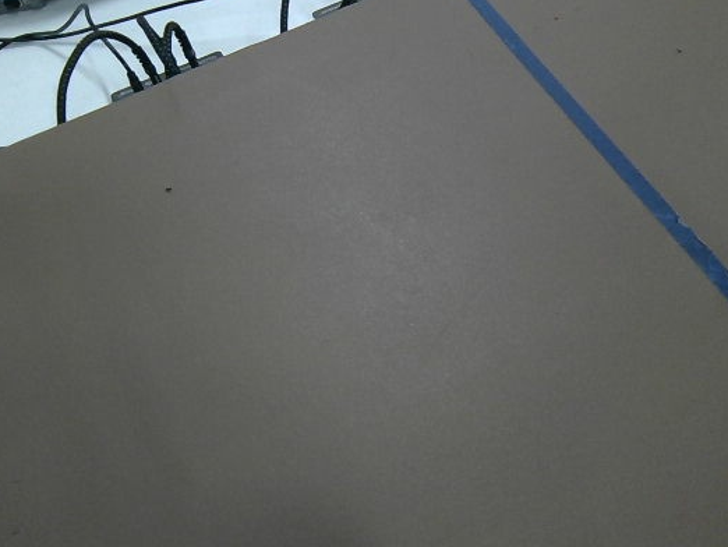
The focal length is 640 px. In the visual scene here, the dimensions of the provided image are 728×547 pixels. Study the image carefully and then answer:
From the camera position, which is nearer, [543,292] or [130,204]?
[543,292]

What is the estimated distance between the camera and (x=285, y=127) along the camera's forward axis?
0.366 metres

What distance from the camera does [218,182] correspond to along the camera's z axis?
13.82 inches

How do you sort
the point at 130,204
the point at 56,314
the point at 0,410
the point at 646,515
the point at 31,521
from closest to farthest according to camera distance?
1. the point at 646,515
2. the point at 31,521
3. the point at 0,410
4. the point at 56,314
5. the point at 130,204

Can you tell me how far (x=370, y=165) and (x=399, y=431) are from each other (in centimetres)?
14.5

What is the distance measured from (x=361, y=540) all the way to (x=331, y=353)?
0.267ft

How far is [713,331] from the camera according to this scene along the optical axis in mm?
282

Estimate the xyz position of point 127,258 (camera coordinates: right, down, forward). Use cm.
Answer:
(-12.1, -0.7, 33.2)

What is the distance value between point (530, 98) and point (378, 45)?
9.8cm

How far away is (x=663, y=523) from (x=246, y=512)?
0.165 m

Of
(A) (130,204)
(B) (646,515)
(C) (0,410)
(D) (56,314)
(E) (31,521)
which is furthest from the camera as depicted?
(A) (130,204)

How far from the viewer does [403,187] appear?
33.7cm

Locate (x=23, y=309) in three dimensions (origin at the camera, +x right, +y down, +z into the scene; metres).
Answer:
(-0.169, 0.018, 0.323)

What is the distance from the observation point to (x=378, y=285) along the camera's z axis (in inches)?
12.22

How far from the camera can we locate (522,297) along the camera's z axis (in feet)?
0.983

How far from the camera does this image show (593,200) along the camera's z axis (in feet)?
1.056

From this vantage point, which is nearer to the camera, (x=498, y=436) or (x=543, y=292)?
(x=498, y=436)

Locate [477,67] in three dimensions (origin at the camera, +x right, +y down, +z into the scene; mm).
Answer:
(66, -119, 374)

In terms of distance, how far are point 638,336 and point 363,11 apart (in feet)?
0.848

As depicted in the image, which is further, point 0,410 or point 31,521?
point 0,410

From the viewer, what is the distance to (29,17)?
1.982ft

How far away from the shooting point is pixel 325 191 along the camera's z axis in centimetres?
34.1

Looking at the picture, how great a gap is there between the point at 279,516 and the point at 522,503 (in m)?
0.098
